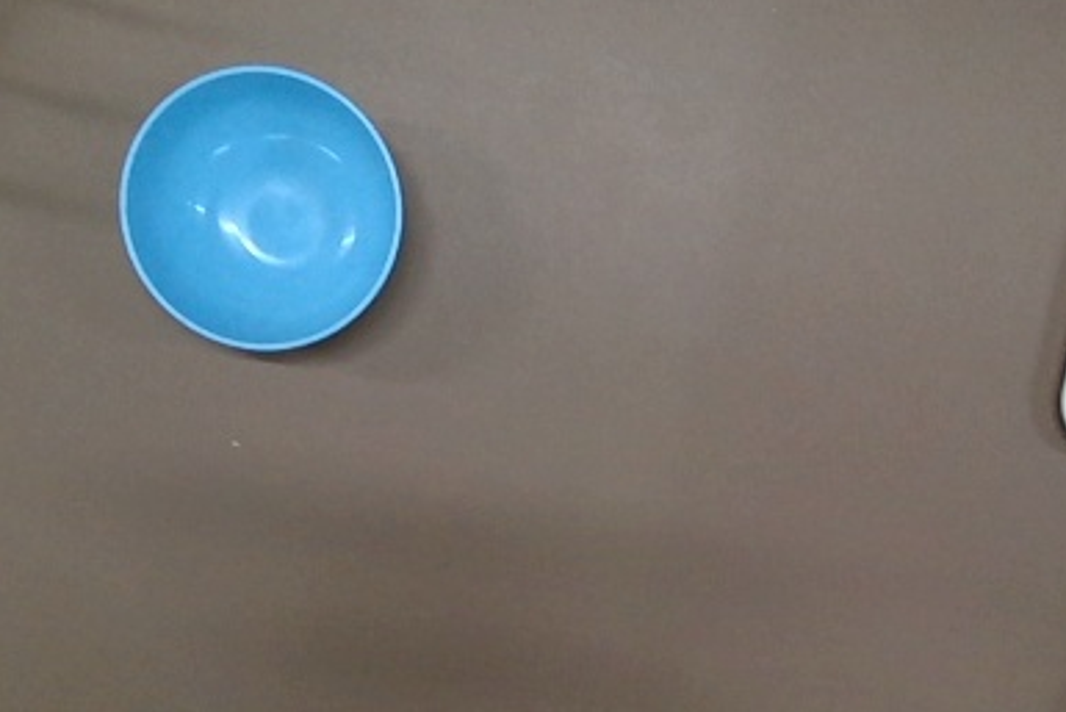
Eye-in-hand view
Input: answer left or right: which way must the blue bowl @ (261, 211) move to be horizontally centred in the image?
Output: right
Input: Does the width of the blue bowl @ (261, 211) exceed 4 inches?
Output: yes
